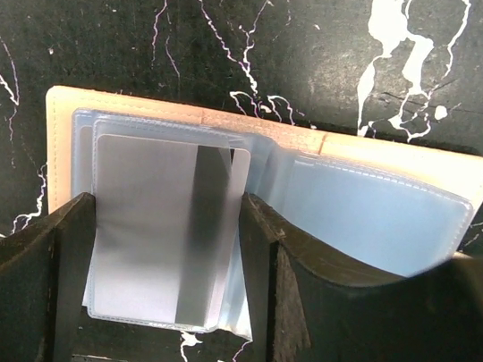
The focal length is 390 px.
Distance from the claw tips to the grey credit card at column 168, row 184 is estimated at 1 centimetre.
